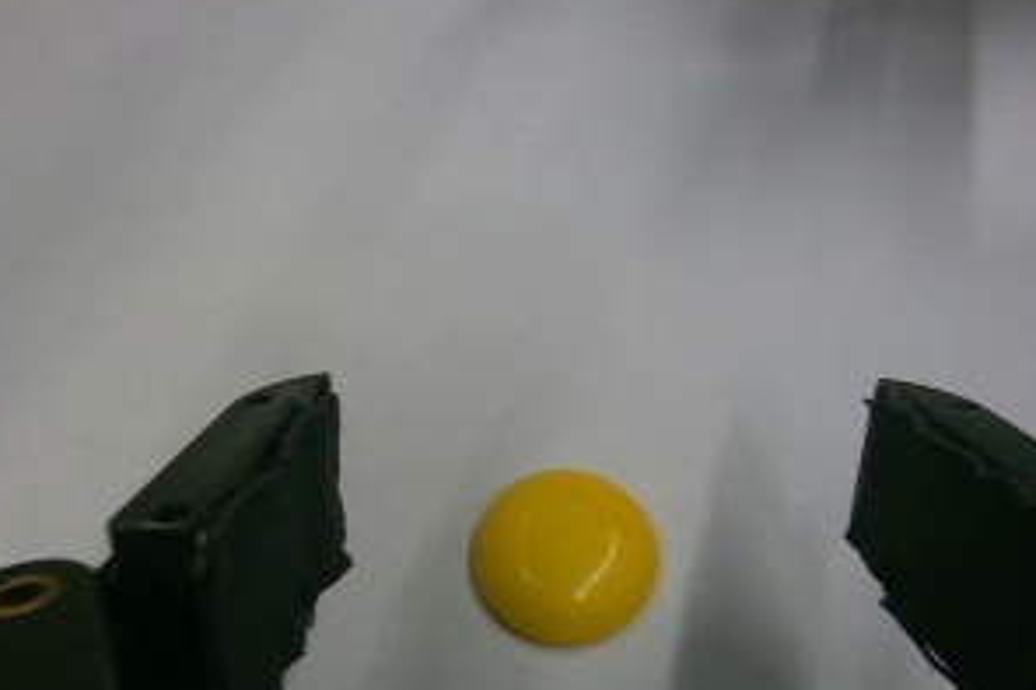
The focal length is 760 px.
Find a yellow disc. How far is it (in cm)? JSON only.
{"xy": [568, 558], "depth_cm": 11.7}
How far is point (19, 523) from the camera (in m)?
0.124
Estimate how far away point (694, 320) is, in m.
0.152
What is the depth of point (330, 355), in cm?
14.5
